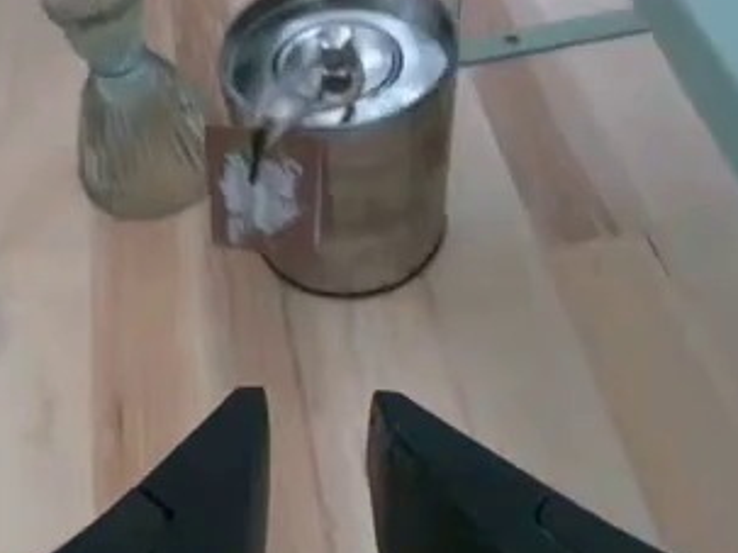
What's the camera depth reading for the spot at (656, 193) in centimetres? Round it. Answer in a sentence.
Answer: It's 33 centimetres away.
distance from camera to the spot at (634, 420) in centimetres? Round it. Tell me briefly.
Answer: Estimated at 27 centimetres.
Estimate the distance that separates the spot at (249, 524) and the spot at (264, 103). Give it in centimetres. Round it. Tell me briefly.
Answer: About 18 centimetres.
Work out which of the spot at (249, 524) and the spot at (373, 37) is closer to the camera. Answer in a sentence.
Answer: Pretty sure it's the spot at (249, 524).
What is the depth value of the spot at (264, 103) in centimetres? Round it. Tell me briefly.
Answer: Maybe 24 centimetres.
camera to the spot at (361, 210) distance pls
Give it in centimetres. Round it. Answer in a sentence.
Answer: The camera is 26 centimetres from the spot at (361, 210).
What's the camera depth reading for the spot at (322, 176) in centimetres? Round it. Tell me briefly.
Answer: Looks like 24 centimetres.
